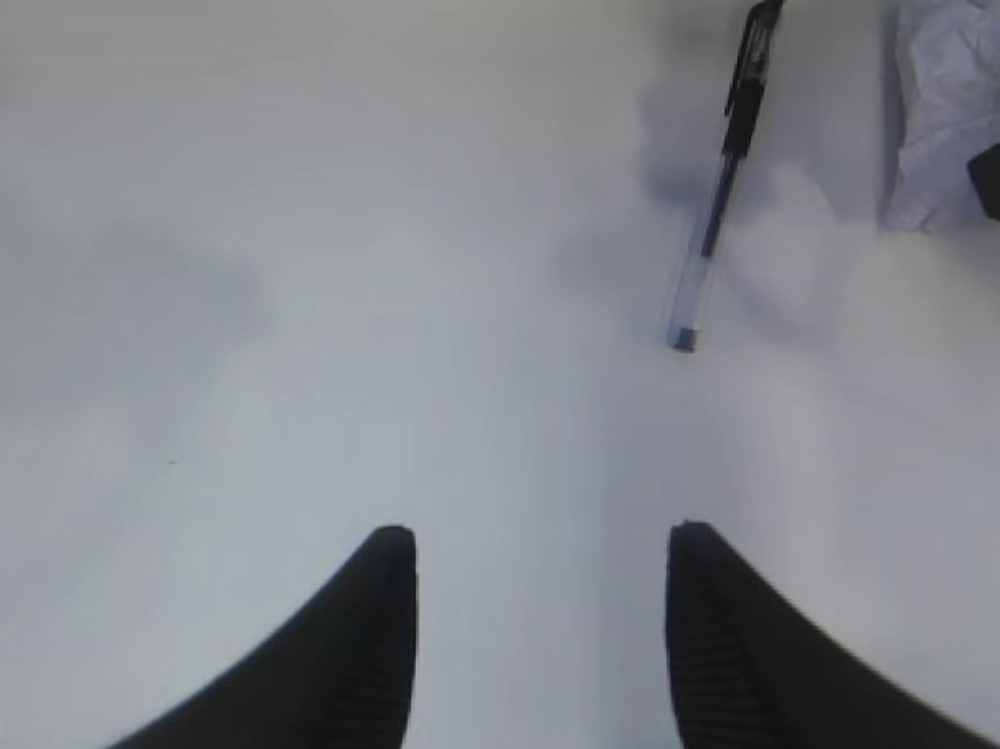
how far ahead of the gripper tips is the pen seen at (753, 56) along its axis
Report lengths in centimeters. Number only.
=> 25.4
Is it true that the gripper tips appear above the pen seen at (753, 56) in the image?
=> no
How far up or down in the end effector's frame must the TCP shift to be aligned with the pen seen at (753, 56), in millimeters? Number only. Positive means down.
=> -72
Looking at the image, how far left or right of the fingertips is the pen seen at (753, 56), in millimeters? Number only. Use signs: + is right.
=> 87
